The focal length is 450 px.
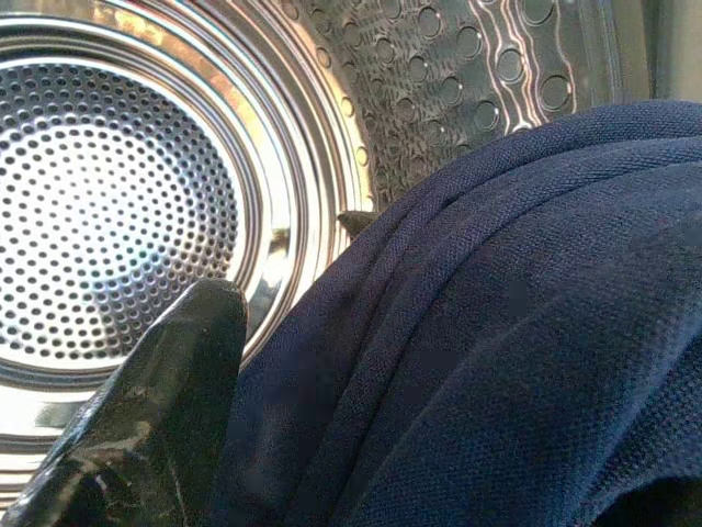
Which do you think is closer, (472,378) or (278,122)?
(472,378)

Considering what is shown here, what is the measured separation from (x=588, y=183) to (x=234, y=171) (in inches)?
19.11

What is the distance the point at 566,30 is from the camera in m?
0.256

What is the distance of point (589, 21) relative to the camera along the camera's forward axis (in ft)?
0.797

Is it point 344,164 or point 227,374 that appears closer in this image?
point 227,374

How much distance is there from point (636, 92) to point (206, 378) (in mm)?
268

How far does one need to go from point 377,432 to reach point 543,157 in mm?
61

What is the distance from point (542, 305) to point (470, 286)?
0.048ft

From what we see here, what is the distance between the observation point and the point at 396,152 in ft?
1.637

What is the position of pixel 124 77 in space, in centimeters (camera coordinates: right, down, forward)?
(-23.6, -19.0, 45.7)

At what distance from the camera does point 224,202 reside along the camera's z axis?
0.522 metres

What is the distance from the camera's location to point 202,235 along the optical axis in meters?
0.514

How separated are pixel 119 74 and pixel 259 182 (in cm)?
17.8

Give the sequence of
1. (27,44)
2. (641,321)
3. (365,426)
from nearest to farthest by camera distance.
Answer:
(641,321) < (365,426) < (27,44)

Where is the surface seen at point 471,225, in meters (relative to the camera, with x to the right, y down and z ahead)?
(0.021, -0.006, 0.079)

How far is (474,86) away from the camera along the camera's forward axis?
1.121ft

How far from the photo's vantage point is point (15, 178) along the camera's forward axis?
0.422 m

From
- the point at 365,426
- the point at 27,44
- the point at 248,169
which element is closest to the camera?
the point at 365,426

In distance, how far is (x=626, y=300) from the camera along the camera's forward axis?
5.6cm

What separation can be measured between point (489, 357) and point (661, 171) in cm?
4.3

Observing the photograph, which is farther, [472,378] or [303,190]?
[303,190]

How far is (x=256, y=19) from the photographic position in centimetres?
45.7

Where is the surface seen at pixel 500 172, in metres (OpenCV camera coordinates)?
(0.030, -0.018, 0.091)
